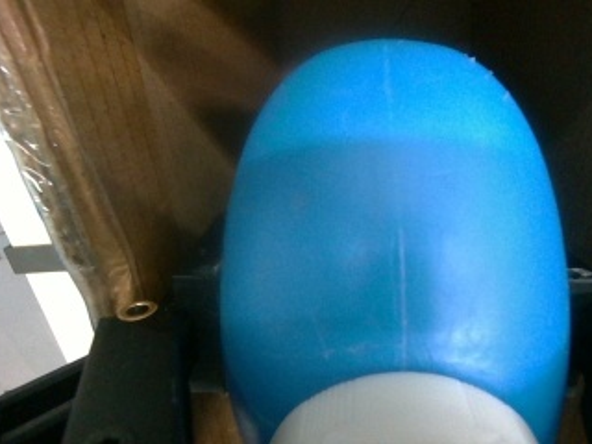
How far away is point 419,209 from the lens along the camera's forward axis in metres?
0.06

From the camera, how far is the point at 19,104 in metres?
0.05

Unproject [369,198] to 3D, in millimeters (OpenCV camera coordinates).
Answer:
(11, -4, 61)

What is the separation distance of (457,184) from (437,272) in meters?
0.01

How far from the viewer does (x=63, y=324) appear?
1.045ft

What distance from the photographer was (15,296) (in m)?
1.19

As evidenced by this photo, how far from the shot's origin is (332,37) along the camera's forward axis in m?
0.19

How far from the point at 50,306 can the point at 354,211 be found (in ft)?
1.05

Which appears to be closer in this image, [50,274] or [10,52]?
[10,52]

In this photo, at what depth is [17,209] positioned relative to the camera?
0.910ft

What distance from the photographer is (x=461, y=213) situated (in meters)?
0.06

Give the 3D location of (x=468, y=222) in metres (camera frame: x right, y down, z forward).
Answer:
(0.026, 0.000, 0.059)

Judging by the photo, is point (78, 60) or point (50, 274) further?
point (50, 274)

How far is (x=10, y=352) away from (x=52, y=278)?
4.112ft

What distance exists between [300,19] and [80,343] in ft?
0.94

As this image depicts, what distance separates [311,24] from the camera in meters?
0.18

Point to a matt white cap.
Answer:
[402, 413]
